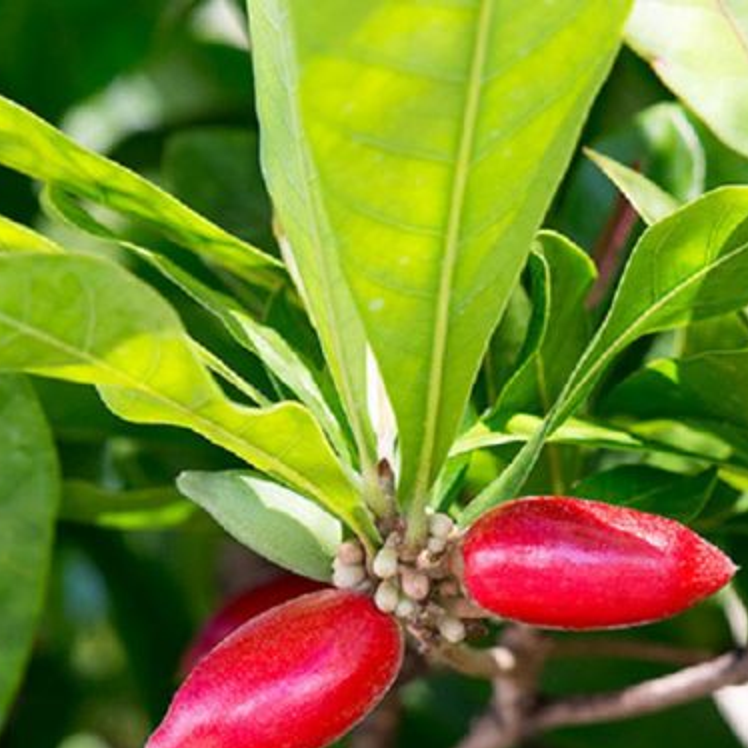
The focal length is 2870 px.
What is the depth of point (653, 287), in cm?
25.4
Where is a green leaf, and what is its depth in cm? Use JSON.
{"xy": [127, 363], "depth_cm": 23.0}
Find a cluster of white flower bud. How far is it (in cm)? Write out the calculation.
Location: (411, 579)
Edge pixels: (341, 547), (477, 611)
Apparent size = √((477 − 341)² + (611 − 547)²) = 150 px
Physical size ≈ 1.3 cm
Distance = focal length × physical size ÷ apparent size = 2870 × 1.3 ÷ 150 = 24.9 cm
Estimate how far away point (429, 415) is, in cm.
25.0
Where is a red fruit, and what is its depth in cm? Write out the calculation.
Location: (587, 565)
Edge pixels: (465, 559), (735, 571)
Apparent size = √((735 − 465)² + (571 − 559)²) = 270 px
Physical size ≈ 2.3 cm
Distance = focal length × physical size ÷ apparent size = 2870 × 2.3 ÷ 270 = 24.4 cm
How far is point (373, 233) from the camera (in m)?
0.233
